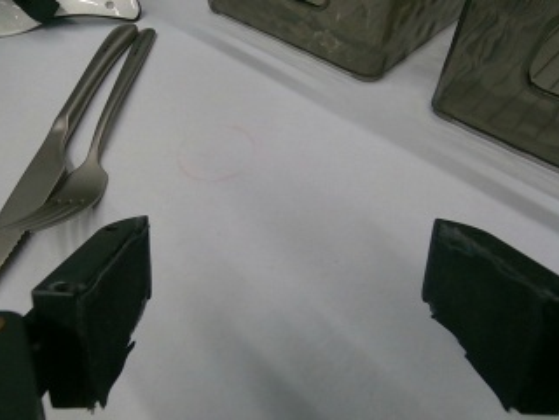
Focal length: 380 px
sensor-to-surface at column 243, row 370 distance (cm): 12.3
distance between the surface at column 243, row 370 and the surface at column 364, row 182 (cm): 9.2
camera range to the surface at column 446, row 193 (cm): 16.3
camera range to the surface at column 121, row 193 (cm): 17.2
depth margin the surface at column 310, row 133 over the surface at column 165, row 291 (cm): 4.8
camera depth of the surface at column 364, row 182 (cm): 16.9
